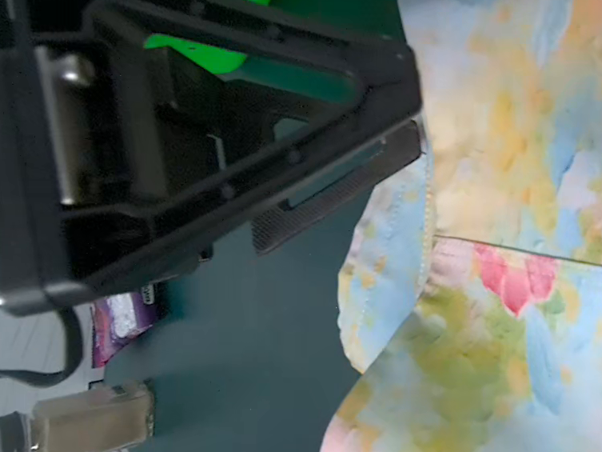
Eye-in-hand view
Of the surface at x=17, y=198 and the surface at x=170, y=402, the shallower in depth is the surface at x=17, y=198.
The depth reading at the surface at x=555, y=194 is 0.157 m.
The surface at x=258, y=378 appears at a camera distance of 0.374 m.
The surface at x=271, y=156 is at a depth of 0.141 m.
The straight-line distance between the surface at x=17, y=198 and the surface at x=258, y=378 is 0.254 m.
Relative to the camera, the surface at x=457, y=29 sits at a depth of 0.182 m.
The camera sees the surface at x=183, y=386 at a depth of 0.477 m.
